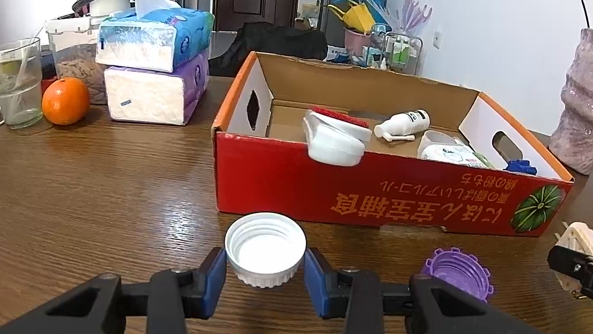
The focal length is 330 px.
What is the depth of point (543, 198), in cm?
21.8
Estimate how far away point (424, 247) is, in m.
0.236
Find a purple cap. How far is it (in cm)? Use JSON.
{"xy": [459, 273], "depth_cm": 19.6}
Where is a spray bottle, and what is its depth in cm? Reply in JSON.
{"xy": [401, 124], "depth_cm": 36.9}
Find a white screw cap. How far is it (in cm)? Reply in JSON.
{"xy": [266, 253], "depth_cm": 15.4}
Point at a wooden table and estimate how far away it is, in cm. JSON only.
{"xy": [91, 198], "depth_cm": 25.3}
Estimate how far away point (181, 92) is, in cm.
34.5
